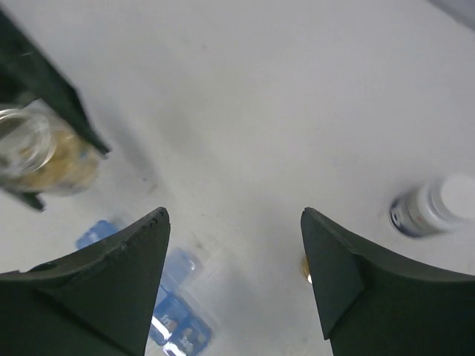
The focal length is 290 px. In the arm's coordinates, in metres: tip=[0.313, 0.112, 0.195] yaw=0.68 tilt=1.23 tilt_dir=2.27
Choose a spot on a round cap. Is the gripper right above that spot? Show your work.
Round cap: pixel (457, 187)
Spot straight below the gripper: (246, 251)
Gap right in the image ≈ 0.180 m
Gap up in the image ≈ 0.042 m
Image right, in the arm's axes = (cos(yaw), sin(yaw)) = (cos(0.68), sin(0.68)) = (0.778, 0.629)
Image up, in the arm's axes = (-sin(yaw), cos(yaw)) = (-0.629, 0.778)
Move = gap right × image right + gap up × image up = 0.180 × (0.778, 0.629) + 0.042 × (-0.629, 0.778) = (0.114, 0.146) m
Target = tip + move = (0.313, 0.112) + (0.114, 0.146) = (0.427, 0.258) m
Distance to move = √(0.114² + 0.146²) = 0.185 m
Lined up (within 0.02 m)? 0.185 ≥ 0.02, so no
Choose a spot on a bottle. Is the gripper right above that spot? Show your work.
Bottle: pixel (439, 207)
Spot straight below the gripper: (246, 251)
Gap right in the image ≈ 0.166 m
Gap up in the image ≈ 0.026 m
Image right, in the arm's axes = (cos(yaw), sin(yaw)) = (cos(0.68), sin(0.68)) = (0.778, 0.629)
Image up, in the arm's axes = (-sin(yaw), cos(yaw)) = (-0.629, 0.778)
Move = gap right × image right + gap up × image up = 0.166 × (0.778, 0.629) + 0.026 × (-0.629, 0.778) = (0.113, 0.125) m
Target = tip + move = (0.313, 0.112) + (0.113, 0.125) = (0.426, 0.237) m
Distance to move = √(0.113² + 0.125²) = 0.169 m
Lined up (within 0.02 m)? 0.169 ≥ 0.02, so no
